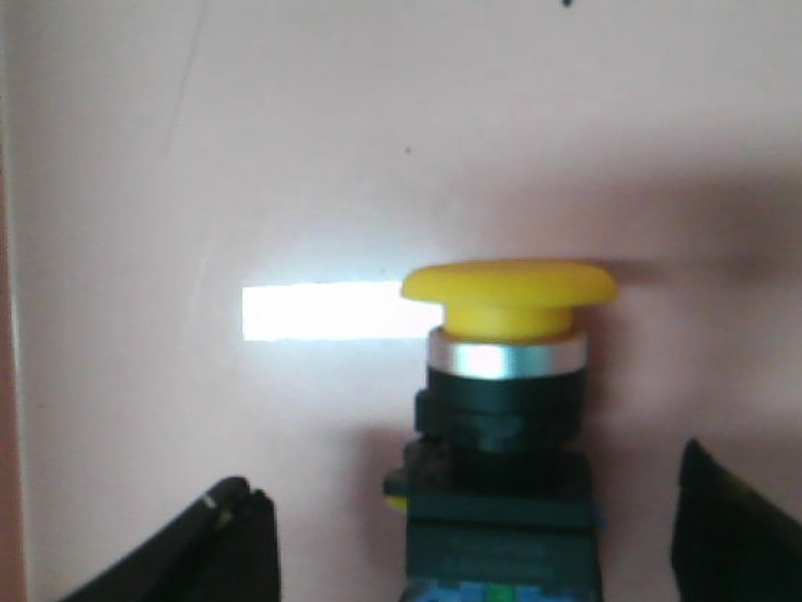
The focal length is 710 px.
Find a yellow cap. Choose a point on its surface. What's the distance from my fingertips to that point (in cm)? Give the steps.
Where the fingertips would meet: pixel (475, 524), depth ≈ 11.7 cm
Yellow cap: pixel (495, 299), depth ≈ 11.6 cm
Ahead = object depth - fingertip depth = 11.6 - 11.7 = -0.1 cm
Right of the fingertips ≈ 0.3 cm
Down from the fingertips ≈ -3.7 cm
Total distance = sqrt(ahead^2 + right^2 + down^2) = sqrt((-0.1)^2 + 0.3^2 + (-3.7)^2) = 3.7 cm
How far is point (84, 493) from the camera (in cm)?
16.4
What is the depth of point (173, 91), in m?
0.157
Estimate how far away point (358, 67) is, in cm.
15.2
